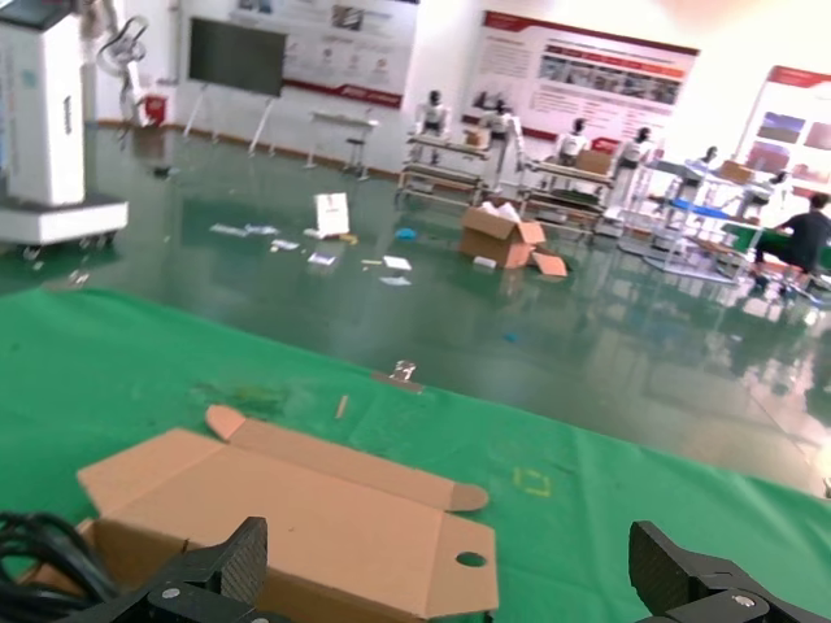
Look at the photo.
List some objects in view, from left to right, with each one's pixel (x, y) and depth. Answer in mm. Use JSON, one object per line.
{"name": "white wheeled machine", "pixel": [44, 197], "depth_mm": 2303}
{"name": "black display screen", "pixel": [221, 53], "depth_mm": 6204}
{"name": "red white wall poster", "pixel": [353, 49], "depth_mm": 6142}
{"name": "open brown cardboard box", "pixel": [355, 536], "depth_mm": 403}
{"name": "white paper sheet", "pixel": [397, 262], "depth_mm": 3922}
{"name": "blue plastic piece", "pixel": [403, 234], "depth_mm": 4703}
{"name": "humanoid robot", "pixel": [434, 117], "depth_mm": 6215}
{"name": "humanoid robot", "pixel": [504, 127], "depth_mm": 6114}
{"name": "open brown cardboard box", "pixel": [512, 244], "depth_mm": 4041}
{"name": "red white wall poster", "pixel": [551, 75], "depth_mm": 5915}
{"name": "humanoid robot", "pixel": [570, 146], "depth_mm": 6042}
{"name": "humanoid robot", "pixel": [634, 153], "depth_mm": 5900}
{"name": "humanoid robot", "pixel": [694, 174], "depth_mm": 5667}
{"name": "humanoid robot", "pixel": [756, 196], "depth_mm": 5561}
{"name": "red white wall poster", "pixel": [790, 122], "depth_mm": 5530}

